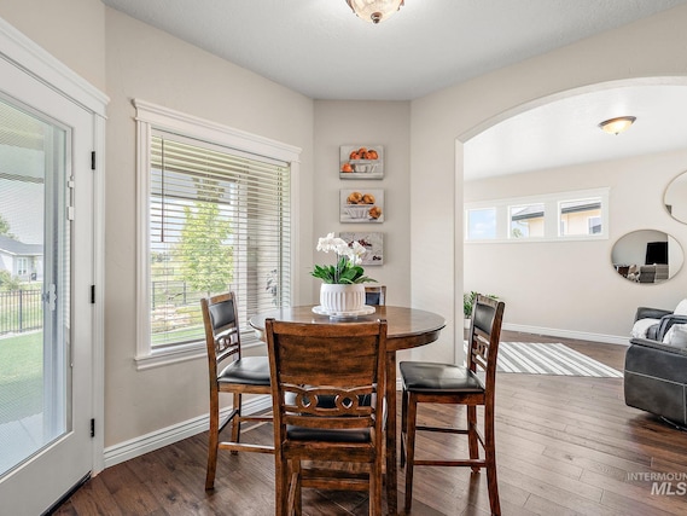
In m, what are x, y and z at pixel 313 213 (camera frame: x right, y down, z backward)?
(-0.29, -0.42, -3.34)

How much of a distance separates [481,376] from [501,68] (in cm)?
278

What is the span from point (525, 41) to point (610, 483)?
2.75 meters

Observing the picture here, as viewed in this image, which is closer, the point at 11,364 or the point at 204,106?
the point at 11,364

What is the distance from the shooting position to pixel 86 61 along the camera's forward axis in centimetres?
189

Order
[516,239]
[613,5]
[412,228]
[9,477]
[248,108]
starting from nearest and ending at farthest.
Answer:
[9,477], [613,5], [248,108], [412,228], [516,239]

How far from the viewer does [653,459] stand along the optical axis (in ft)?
7.42

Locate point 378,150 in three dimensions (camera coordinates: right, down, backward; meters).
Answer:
(0.32, -1.00, -3.36)

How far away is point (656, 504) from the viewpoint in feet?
6.04

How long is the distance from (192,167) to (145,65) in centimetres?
66

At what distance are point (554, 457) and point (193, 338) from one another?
245 centimetres

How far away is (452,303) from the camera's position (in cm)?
321

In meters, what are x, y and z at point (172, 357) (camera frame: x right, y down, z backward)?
(-1.14, 0.66, -2.35)

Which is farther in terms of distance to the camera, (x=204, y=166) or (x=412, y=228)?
(x=412, y=228)

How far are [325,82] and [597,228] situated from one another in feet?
15.9

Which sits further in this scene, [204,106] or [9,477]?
[204,106]

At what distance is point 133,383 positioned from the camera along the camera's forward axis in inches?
84.9

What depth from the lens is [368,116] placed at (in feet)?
11.2

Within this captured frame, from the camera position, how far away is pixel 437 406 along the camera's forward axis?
303cm

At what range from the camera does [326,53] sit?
2602 mm

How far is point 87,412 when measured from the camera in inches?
75.4

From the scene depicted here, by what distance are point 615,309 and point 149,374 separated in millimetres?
6075

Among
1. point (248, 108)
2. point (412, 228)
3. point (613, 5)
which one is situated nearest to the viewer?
point (613, 5)
